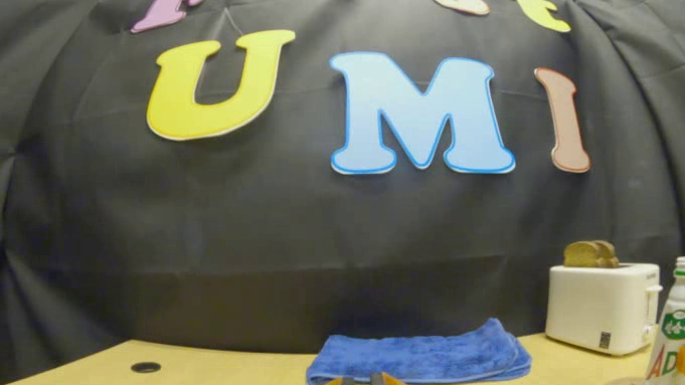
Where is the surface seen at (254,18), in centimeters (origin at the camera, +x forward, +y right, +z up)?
(72.2, -23.1, 53.7)

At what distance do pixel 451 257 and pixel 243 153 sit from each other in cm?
46.8

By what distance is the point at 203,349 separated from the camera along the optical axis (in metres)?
0.574

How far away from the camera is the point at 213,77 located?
2.194 feet

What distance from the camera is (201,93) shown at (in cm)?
65.7

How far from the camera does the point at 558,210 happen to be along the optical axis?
597mm

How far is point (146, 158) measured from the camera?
2.034ft

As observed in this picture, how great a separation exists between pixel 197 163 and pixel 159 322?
0.402 meters

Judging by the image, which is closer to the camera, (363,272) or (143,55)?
(363,272)

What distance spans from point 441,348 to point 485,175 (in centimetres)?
39.2

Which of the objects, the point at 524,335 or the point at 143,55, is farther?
the point at 143,55

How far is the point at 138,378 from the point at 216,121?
23.25 inches

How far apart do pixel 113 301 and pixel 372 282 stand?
1.959 feet

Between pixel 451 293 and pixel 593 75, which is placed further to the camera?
pixel 593 75

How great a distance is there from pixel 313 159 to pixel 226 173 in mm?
175

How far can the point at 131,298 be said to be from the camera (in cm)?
56.8

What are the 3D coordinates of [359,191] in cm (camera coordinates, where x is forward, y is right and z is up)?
(60.2, 3.2, 0.3)

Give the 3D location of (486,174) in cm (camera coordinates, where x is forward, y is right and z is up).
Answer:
(61.1, 29.2, 4.9)

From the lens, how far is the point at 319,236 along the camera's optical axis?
1.919ft

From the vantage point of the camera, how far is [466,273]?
0.573m

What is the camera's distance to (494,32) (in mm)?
710
